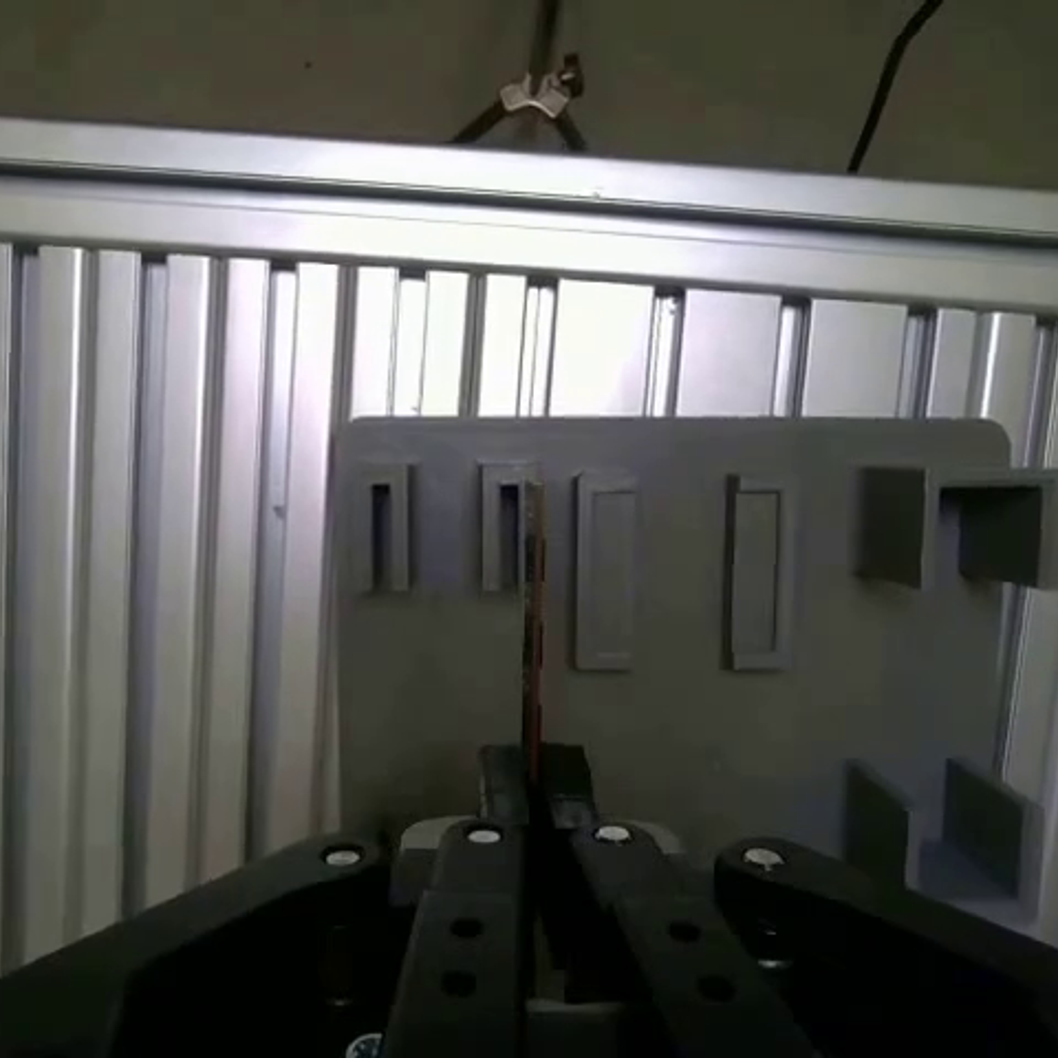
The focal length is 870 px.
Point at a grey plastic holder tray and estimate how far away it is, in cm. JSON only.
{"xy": [774, 589], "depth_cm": 26.0}
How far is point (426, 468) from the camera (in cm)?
26.0
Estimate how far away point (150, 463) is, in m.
0.272
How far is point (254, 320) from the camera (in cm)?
26.7
